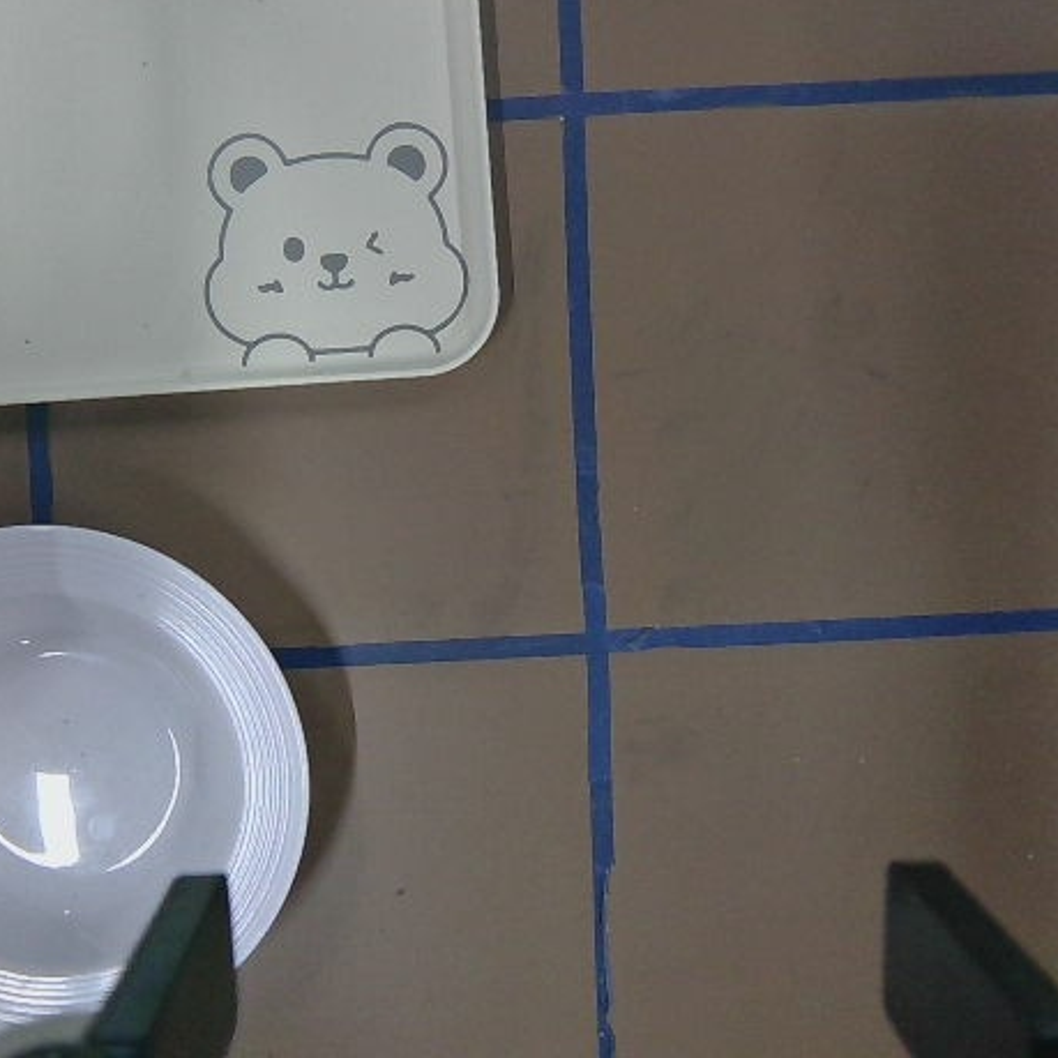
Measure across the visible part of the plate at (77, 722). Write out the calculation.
Actual size ≈ 21.4 cm
Opposite edges: (47, 525), (68, 1011)
Apparent size = √((68 − 47)² + (1011 − 525)²) = 486 px
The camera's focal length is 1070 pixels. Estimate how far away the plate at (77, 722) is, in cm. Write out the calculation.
Distance = focal length × actual size / apparent size = 1070 × 21.4 / 486 = 47.1 cm
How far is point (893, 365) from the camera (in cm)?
47.6
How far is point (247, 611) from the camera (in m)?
0.479
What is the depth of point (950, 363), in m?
0.476
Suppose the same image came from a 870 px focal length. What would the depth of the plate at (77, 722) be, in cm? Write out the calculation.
Distance = focal length × actual size / apparent size = 870 × 21.4 / 486 = 38.3 cm
